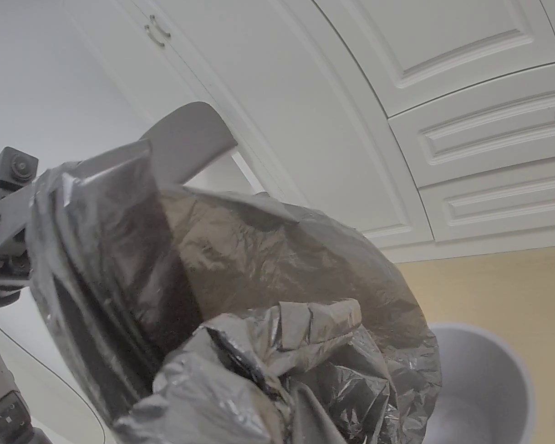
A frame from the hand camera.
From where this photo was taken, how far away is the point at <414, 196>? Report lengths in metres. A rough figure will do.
0.57

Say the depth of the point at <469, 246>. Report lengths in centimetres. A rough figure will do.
55

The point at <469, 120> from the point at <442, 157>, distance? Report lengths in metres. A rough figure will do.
0.10

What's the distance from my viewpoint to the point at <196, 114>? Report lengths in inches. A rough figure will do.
26

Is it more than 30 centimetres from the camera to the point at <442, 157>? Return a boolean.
true

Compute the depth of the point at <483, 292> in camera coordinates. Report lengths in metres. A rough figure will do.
0.45

